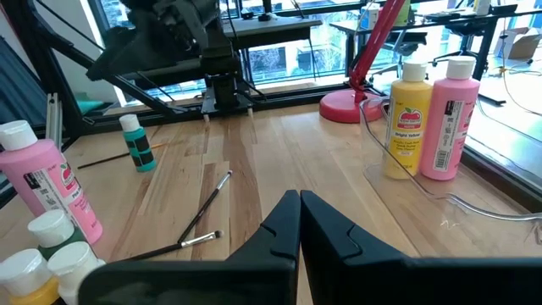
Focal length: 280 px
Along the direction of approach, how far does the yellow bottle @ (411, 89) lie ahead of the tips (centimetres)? 24.6
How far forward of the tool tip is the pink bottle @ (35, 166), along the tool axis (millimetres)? 160
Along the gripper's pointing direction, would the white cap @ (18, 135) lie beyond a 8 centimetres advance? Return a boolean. true
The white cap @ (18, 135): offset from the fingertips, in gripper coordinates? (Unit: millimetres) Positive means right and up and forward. -268, -24, +164
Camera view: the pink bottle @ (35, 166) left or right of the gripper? left
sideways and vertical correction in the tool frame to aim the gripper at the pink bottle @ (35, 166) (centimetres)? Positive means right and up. -25.8, -5.5
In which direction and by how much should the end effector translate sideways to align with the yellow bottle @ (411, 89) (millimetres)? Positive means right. +154
